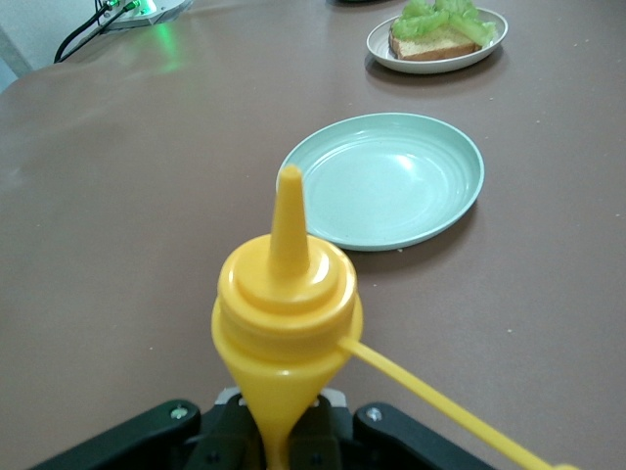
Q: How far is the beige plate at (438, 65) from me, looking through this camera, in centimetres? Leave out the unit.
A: 49.6
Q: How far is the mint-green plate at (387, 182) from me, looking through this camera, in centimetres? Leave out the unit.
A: 38.1
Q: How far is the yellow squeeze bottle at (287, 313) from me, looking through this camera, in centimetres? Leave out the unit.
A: 9.4
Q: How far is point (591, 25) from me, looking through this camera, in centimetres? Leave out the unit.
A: 53.2
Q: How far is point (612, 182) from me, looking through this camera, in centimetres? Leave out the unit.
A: 33.7
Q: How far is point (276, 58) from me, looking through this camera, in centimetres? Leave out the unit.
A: 65.7
